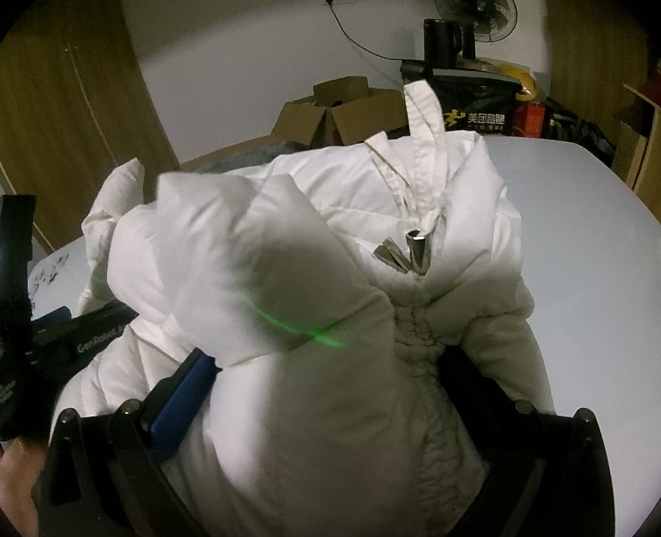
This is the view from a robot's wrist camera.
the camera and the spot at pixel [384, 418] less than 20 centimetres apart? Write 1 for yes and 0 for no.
1
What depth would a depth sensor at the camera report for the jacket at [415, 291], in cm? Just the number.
9.9
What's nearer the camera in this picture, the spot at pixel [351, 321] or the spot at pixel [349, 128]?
spot at pixel [351, 321]
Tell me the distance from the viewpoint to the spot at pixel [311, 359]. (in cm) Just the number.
8.3
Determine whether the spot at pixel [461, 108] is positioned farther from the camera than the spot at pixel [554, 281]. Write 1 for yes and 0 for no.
1
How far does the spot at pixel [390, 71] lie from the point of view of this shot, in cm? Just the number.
120.1
